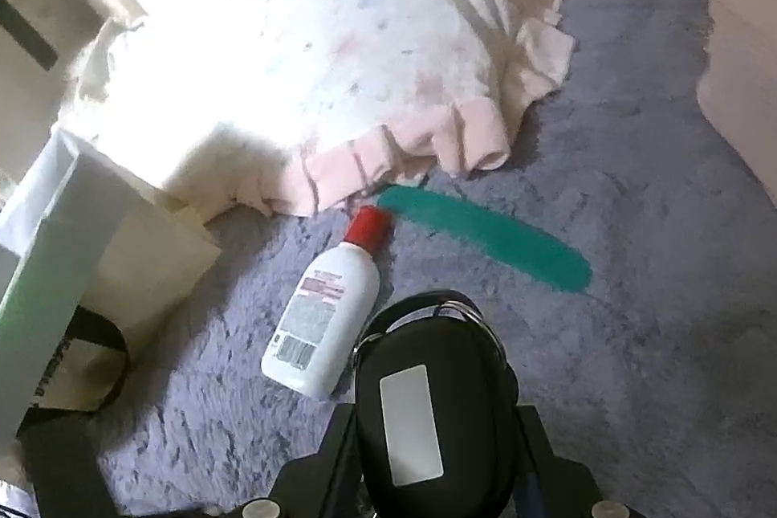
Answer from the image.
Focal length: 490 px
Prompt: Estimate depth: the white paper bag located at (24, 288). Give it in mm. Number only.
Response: 269

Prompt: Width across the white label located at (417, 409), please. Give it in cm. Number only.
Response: 1.2

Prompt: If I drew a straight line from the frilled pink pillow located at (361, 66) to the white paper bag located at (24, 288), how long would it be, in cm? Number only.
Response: 29.8

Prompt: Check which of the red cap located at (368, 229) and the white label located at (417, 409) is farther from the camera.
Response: red cap

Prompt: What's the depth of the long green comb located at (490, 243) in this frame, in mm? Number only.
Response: 281

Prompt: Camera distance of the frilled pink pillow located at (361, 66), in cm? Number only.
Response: 32.7

